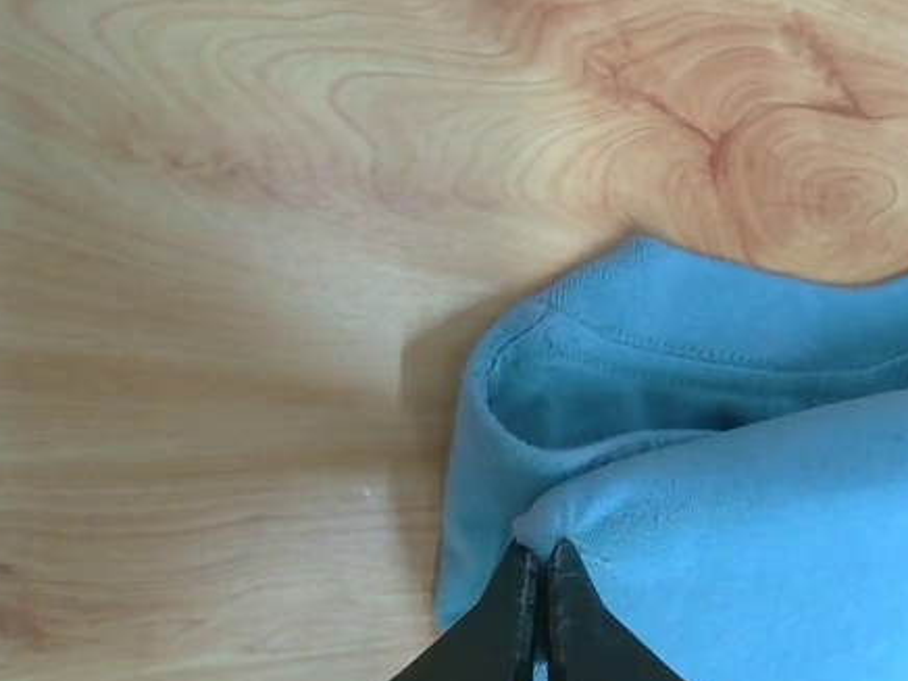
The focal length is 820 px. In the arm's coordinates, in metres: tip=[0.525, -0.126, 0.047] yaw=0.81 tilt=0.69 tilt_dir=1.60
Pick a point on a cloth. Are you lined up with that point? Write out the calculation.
Cloth: pixel (846, 550)
Where the gripper would land if it went straight down: (497, 524)
Offset right in the image: about 0.098 m
Offset up in the image: about -0.029 m
Image right, in the arm's axes = (cos(yaw), sin(yaw)) = (cos(0.81), sin(0.81)) = (0.689, 0.724)
Image up, in the arm's axes = (-sin(yaw), cos(yaw)) = (-0.724, 0.689)
Move = offset right * image right + offset up * image up = 0.098 * (0.689, 0.724) + (-0.029) * (-0.724, 0.689) = (0.089, 0.051) m
Target = tip + move = (0.525, -0.126) + (0.089, 0.051) = (0.614, -0.075) m
Length of the move = sqrt(0.089^2 + 0.051^2) = 0.103 m
Lined up (within 0.02 m)? 0.103 >= 0.02, so no
